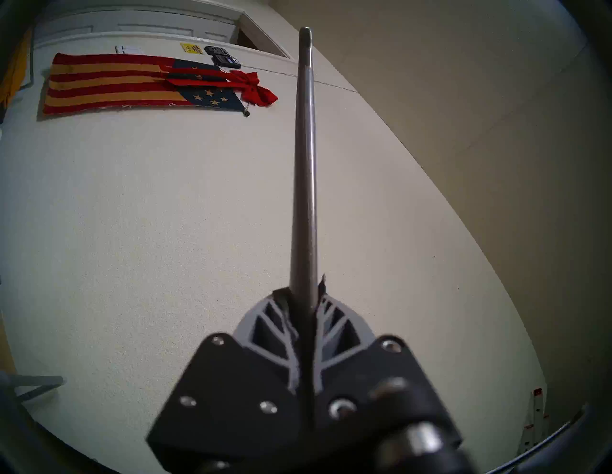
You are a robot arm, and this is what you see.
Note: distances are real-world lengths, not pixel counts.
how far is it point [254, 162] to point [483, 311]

roughly 1.439 m

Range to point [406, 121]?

roughly 1.760 m

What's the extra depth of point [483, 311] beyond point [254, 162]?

roughly 0.369 m

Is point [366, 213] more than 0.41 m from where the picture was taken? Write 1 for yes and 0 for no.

1

